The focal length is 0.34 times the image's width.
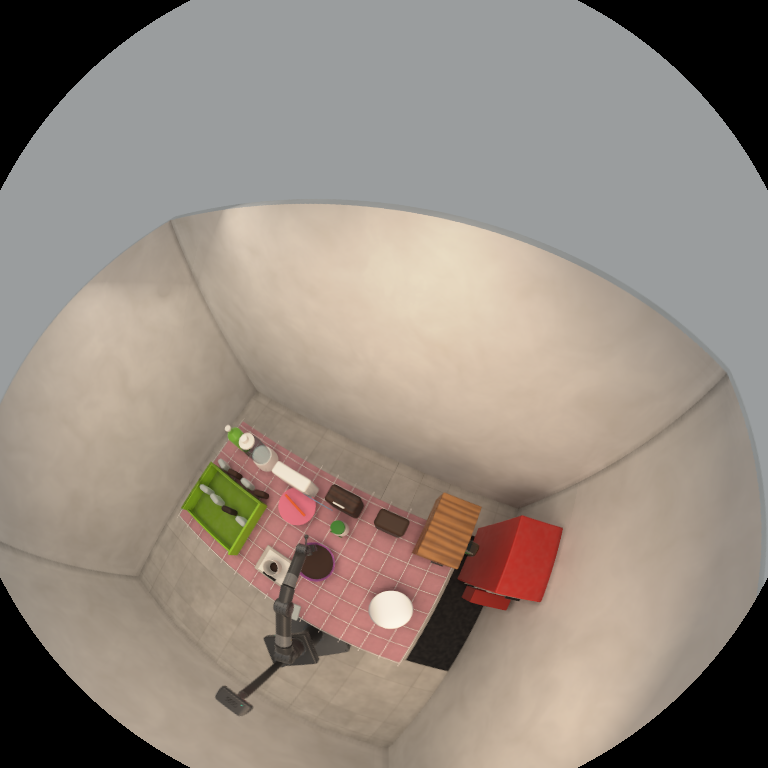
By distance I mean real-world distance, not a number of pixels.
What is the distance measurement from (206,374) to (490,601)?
338.7 centimetres

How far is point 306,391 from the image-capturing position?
93.10 inches

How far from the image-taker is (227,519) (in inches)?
62.58

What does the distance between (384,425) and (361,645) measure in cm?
175.7

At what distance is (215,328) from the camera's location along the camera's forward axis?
2.22m

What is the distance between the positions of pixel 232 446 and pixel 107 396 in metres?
1.26

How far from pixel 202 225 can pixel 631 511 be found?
3069mm

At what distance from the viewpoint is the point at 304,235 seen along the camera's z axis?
39.96 inches

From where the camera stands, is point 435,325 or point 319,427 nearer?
point 435,325

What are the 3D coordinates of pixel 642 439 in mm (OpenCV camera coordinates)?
(1421, 305, 892)

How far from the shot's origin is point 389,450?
2.54m

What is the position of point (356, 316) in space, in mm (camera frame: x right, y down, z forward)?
(-141, -346, 1293)

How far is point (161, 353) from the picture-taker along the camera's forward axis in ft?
5.59

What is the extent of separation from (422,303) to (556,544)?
6.029 ft

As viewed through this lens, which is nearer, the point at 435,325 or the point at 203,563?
the point at 435,325

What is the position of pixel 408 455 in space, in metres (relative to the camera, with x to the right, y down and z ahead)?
(0.235, 0.686, 2.414)

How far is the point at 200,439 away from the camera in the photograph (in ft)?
8.05

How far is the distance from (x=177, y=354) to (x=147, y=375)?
1.205 feet

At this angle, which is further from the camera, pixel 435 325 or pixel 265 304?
pixel 265 304

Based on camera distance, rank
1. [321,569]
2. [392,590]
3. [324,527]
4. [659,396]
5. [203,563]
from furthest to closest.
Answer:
1. [203,563]
2. [324,527]
3. [321,569]
4. [392,590]
5. [659,396]

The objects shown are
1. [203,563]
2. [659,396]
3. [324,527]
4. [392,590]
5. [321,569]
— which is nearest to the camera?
[659,396]

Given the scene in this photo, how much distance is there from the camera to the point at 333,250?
1.02 meters

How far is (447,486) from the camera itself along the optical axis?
8.255ft
